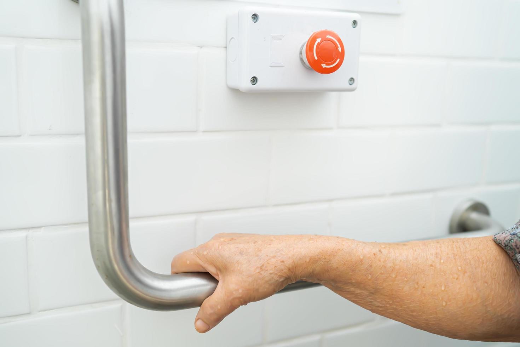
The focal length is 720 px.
Operator: What's your best estimate of how long the white plastic switch box located at [293, 50] is?
Robot: 13.0 centimeters.
